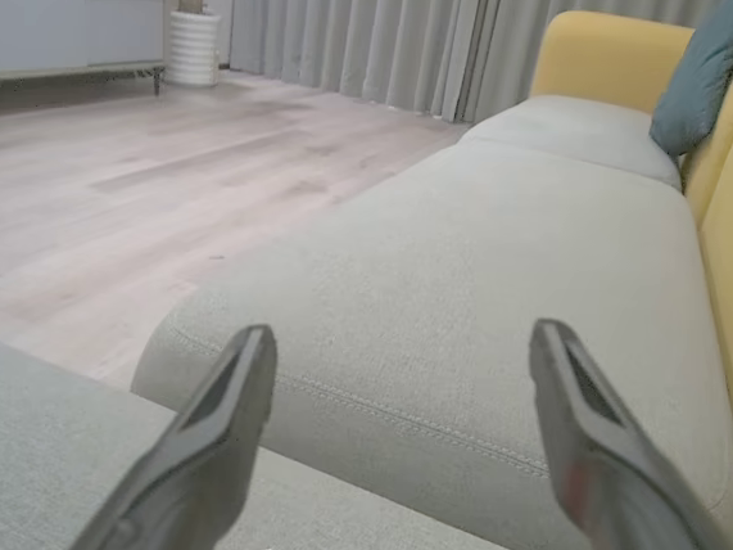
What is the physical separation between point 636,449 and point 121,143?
2.469 m

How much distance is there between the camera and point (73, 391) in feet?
1.479

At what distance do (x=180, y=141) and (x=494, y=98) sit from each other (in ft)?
6.230

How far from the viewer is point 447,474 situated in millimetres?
499

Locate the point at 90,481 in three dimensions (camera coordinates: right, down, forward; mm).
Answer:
(-155, 116, 358)

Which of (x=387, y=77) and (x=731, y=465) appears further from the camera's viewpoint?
(x=387, y=77)

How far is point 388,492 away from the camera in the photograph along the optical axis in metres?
0.510

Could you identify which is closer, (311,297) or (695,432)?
(695,432)

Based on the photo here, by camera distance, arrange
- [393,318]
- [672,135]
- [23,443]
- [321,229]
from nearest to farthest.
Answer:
1. [23,443]
2. [393,318]
3. [321,229]
4. [672,135]

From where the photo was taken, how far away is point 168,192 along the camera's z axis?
1.921 metres

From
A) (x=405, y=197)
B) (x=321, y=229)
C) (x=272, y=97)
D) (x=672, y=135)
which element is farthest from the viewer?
(x=272, y=97)

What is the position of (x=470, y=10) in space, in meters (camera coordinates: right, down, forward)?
(0.566, -1.432, 3.446)

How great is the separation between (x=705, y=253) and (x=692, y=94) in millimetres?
602

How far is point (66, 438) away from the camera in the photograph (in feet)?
1.291

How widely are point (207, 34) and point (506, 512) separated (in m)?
3.333

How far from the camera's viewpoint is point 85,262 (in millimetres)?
1433

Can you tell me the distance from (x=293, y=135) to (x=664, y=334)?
232.0 cm

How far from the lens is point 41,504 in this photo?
1.101ft

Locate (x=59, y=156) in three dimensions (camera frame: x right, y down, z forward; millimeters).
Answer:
(-983, -381, 2080)

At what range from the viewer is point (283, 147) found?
2.569 metres

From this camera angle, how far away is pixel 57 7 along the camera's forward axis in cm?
248.4

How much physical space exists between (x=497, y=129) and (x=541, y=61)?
118.2cm

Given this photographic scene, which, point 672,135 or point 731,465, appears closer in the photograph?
point 731,465
